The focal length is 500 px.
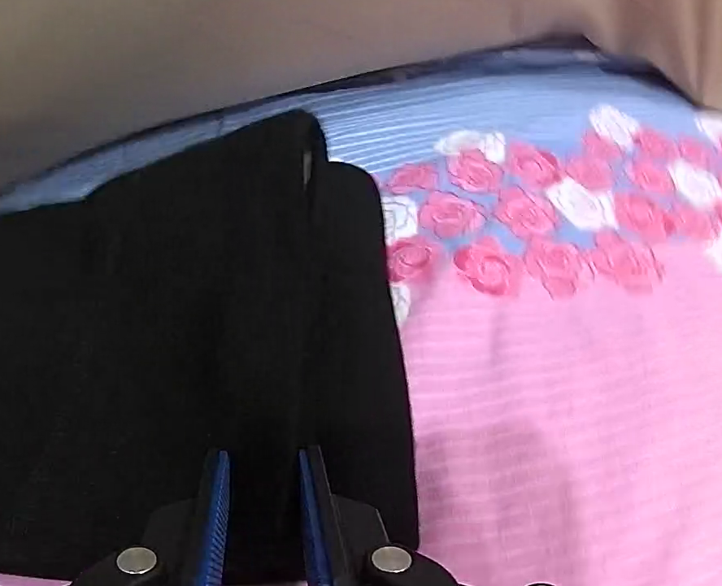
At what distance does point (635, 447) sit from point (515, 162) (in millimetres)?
163

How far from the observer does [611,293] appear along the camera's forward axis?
194mm

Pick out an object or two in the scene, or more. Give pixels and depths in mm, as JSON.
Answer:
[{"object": "pants", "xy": [101, 363], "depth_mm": 154}]

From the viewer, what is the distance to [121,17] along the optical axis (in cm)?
20.8

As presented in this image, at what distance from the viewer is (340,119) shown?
306mm

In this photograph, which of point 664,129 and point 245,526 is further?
point 664,129

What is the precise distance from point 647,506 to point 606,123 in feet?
0.775

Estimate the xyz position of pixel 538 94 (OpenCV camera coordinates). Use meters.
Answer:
(0.122, -0.131, 0.301)

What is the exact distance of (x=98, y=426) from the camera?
5.48 inches

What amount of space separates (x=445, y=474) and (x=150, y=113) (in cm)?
27.7

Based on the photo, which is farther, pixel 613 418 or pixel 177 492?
pixel 613 418

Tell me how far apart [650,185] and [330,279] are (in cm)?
19.4

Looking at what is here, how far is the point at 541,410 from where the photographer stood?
0.529ft

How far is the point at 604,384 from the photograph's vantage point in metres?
0.165

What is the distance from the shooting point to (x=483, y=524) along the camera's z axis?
136 millimetres

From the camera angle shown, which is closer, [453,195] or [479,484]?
[479,484]

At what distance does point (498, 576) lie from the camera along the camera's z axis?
123mm

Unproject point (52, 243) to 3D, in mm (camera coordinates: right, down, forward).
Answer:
(-142, -26, 202)
